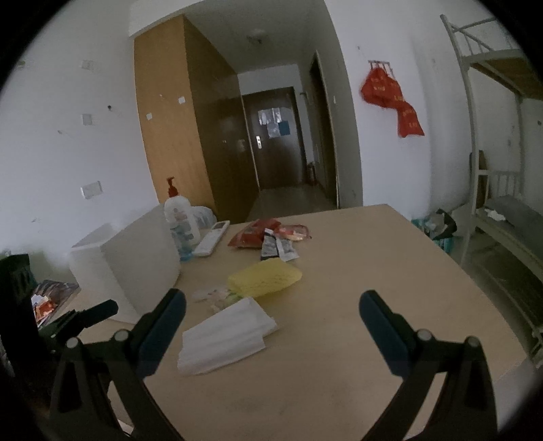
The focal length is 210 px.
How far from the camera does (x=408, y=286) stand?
0.264 meters

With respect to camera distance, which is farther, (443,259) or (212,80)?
(212,80)

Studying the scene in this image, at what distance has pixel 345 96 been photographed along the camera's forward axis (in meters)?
1.346

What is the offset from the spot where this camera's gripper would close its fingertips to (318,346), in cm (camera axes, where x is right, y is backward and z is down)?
(5.5, -8.8, 10.1)

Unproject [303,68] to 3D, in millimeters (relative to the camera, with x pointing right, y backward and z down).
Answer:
(515, -2595, -2662)

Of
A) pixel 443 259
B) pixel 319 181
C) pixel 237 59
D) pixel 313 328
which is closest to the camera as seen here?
pixel 313 328

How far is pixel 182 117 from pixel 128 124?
508 millimetres

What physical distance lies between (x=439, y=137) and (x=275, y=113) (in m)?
3.019

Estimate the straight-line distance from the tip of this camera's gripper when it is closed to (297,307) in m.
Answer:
0.176

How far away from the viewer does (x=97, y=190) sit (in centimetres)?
102.6

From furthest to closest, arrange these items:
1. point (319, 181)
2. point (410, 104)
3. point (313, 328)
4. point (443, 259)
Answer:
point (319, 181), point (410, 104), point (443, 259), point (313, 328)

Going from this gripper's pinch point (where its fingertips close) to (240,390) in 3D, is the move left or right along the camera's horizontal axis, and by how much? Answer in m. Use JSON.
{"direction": "left", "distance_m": 0.036}

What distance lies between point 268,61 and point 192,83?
2316 mm

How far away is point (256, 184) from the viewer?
3.849 m

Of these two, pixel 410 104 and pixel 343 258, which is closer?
pixel 343 258

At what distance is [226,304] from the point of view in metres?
0.279

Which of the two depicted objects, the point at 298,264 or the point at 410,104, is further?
the point at 410,104

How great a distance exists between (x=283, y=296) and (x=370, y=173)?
1490 millimetres

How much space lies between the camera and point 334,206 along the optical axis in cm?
268.0

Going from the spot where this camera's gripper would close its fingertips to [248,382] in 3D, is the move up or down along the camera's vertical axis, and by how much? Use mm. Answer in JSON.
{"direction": "down", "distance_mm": 130}

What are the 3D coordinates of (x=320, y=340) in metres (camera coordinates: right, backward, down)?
(0.059, -0.224, 0.133)

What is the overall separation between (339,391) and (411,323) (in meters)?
0.130

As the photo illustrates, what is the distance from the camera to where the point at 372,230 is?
1.465 ft

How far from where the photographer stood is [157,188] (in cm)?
172.3

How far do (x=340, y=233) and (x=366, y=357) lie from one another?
1.024 feet

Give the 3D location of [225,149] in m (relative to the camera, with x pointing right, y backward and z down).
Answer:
(-0.531, -2.228, -0.937)

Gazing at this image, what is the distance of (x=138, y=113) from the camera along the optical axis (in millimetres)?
1406
